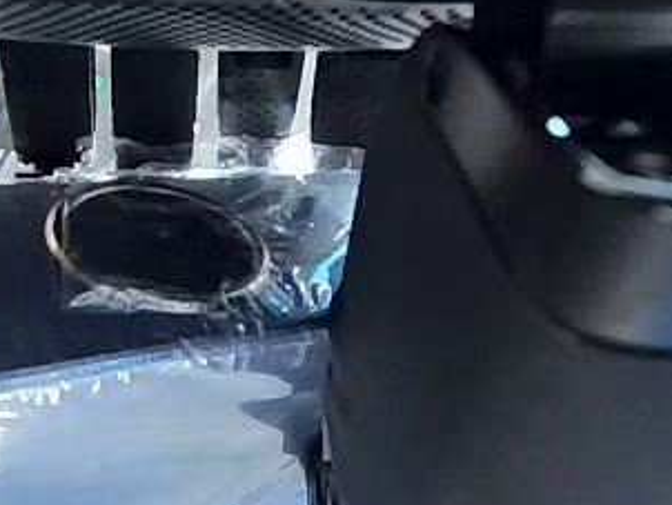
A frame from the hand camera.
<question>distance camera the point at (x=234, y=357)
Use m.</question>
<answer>0.075</answer>
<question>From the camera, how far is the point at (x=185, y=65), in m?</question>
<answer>0.106</answer>
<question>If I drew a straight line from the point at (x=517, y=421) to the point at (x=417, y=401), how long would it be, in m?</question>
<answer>0.010</answer>
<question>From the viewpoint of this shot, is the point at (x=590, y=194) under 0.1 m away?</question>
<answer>yes</answer>
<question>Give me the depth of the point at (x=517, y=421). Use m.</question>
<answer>0.053</answer>
